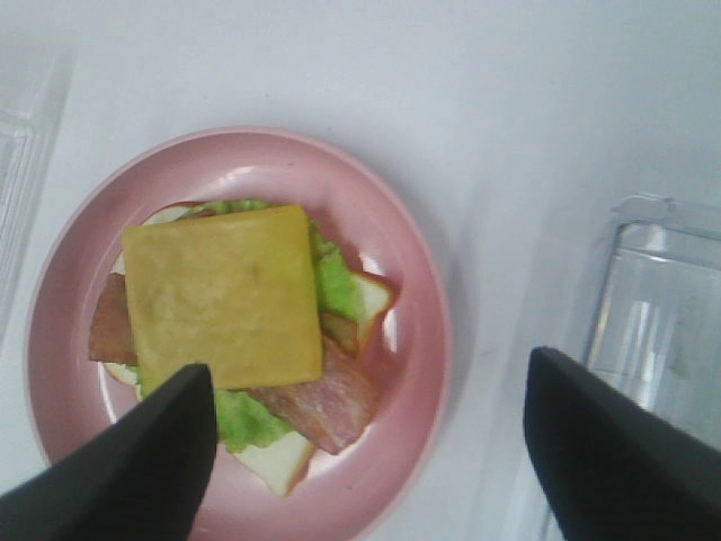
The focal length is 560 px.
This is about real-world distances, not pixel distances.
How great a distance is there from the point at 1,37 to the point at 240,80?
0.146 m

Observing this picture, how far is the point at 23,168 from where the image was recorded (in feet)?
1.042

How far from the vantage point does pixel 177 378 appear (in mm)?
108

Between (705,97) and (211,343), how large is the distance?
0.856ft

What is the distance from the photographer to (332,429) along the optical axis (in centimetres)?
25.1

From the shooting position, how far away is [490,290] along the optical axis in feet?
0.918

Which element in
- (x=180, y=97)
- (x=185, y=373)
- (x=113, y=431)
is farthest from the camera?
(x=180, y=97)

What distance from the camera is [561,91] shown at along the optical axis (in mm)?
281

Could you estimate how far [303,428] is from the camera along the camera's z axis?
10.01 inches

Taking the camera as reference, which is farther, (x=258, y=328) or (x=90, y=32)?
(x=90, y=32)

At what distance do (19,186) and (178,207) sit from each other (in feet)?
0.356

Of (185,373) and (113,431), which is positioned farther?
(185,373)

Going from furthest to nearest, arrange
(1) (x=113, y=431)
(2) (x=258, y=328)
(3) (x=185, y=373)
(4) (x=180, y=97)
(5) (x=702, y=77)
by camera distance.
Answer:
1. (4) (x=180, y=97)
2. (5) (x=702, y=77)
3. (2) (x=258, y=328)
4. (3) (x=185, y=373)
5. (1) (x=113, y=431)

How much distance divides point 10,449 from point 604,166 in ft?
1.125

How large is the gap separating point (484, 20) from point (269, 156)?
0.425 ft

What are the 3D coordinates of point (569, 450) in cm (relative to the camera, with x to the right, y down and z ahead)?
(3.7, 3.5, 9.9)

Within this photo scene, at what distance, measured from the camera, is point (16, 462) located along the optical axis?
0.306 m

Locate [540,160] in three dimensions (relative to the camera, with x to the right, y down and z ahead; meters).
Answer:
(0.089, -0.044, 0.281)

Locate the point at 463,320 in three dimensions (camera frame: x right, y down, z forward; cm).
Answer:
(5.2, 3.5, 28.1)

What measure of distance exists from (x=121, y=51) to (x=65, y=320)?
0.489 ft

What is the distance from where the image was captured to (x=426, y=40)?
0.292 meters

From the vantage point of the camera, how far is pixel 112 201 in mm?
283

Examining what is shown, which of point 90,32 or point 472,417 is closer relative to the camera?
point 472,417
